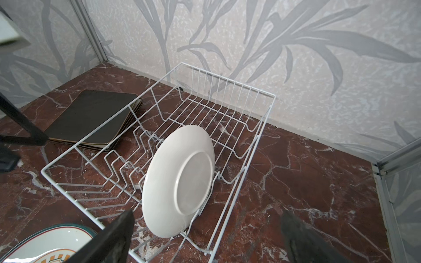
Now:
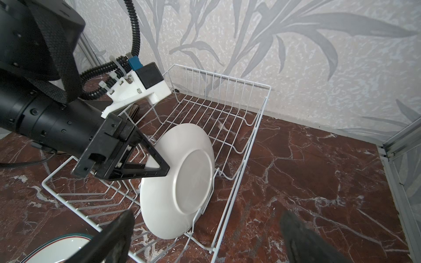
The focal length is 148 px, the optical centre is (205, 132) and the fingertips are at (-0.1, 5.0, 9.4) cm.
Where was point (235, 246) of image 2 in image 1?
[228, 250]
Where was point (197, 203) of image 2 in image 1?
[195, 205]
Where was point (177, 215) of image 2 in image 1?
[176, 215]
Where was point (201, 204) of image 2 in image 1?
[199, 205]
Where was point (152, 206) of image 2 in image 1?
[153, 205]
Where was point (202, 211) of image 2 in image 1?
[199, 212]
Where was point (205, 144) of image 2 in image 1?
[207, 146]
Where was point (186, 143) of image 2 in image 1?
[190, 144]
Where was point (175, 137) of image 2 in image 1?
[179, 138]
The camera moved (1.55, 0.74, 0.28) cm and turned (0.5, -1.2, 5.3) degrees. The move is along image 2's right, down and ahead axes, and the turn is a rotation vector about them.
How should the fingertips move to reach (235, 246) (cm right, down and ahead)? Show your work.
Match in image 1: (228, 250)
Lens distortion: small
With the camera's turn undone = (228, 250) rotated by (-0.5, 1.2, -5.3) degrees = (242, 250)
Disparity in x = 242 - 235 = 7 px, too small to triangulate
Depth ≈ 29.8 cm
Right of the camera ≈ 6.1 cm
Down from the camera ≈ 21.6 cm
From the fingertips = (right, down, depth) - fingertips = (6.1, 21.6, 29.8) - (-0.1, 5.0, 9.4) = (6.2, 16.6, 20.4) cm
Is that point where the fingertips would close? no
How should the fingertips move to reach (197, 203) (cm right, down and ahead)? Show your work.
Match in image 1: (195, 205)
Lens distortion: small
With the camera's turn undone = (195, 205) rotated by (-0.5, 1.2, -5.3) degrees = (205, 207)
Disparity in x = 205 - 197 = 8 px, too small to triangulate
Depth ≈ 28.7 cm
Right of the camera ≈ -1.6 cm
Down from the camera ≈ 12.9 cm
From the fingertips = (right, down, depth) - fingertips = (-1.6, 12.9, 28.7) - (-0.1, 5.0, 9.4) = (-1.5, 7.9, 19.3) cm
Is that point where the fingertips would close? no
